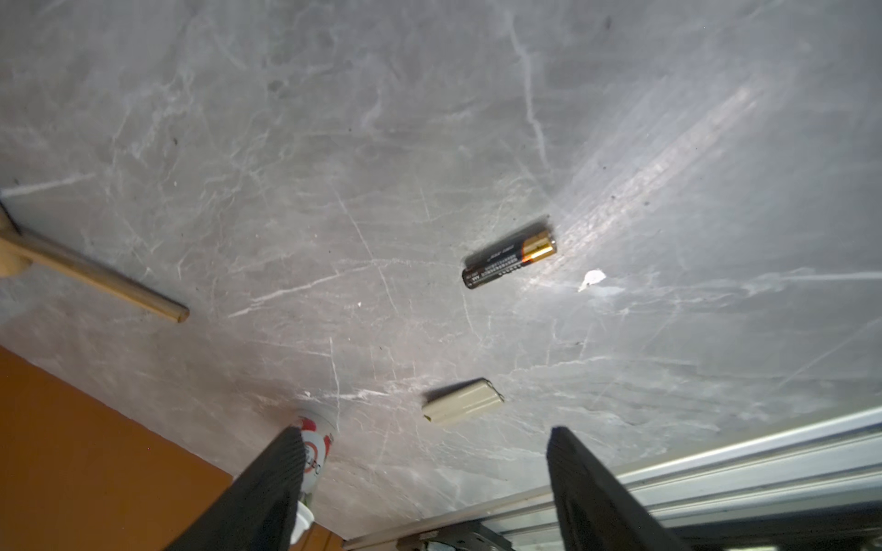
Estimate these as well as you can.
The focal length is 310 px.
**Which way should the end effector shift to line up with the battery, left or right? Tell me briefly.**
Right for the battery.

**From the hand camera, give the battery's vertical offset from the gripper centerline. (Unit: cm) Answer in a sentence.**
Nudge it 3.3 centimeters up.

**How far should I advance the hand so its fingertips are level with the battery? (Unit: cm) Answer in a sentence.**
That'd be 5.9 centimeters.

